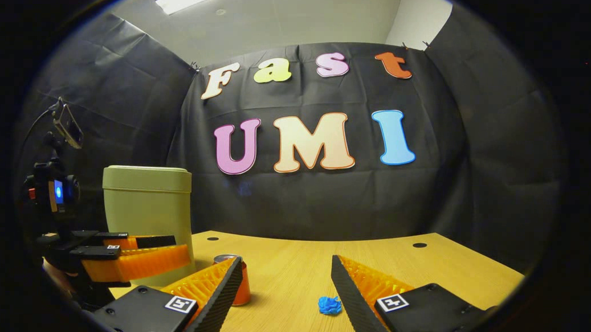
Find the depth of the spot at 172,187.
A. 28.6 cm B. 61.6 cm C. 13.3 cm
A
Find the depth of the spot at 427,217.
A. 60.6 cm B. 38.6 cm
A
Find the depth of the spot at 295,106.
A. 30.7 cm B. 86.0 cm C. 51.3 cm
B
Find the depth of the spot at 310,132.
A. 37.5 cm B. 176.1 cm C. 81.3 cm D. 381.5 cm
C
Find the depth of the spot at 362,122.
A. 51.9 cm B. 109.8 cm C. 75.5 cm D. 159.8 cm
C
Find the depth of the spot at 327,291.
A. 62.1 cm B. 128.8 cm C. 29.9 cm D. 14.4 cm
C
